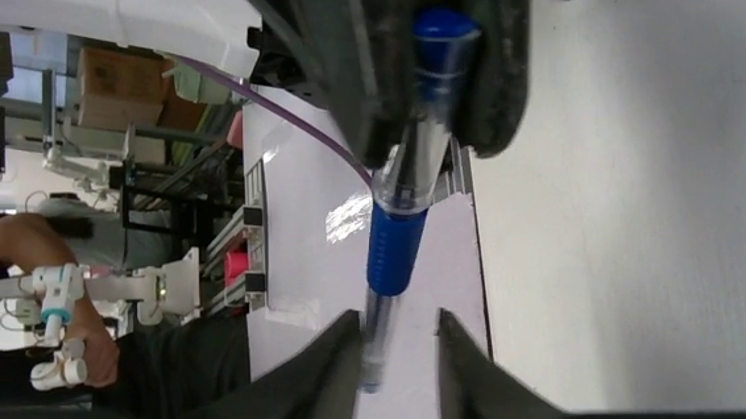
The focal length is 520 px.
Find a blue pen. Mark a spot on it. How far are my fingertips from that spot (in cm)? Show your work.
Where the fingertips would meet: pixel (400, 321), depth ~ 14.9 cm
Blue pen: pixel (446, 34), depth ~ 6.8 cm
Ahead = object depth - fingertip depth = 6.8 - 14.9 = -8.1 cm
Right of the fingertips ~ 0.9 cm
Down from the fingertips ~ -4.7 cm
Straight-line distance = sqrt(ahead**2 + right**2 + down**2) = sqrt((-8.1)**2 + 0.9**2 + (-4.7)**2) = 9.4 cm
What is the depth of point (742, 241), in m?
0.23
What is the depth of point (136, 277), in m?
1.04
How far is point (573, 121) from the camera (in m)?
0.32
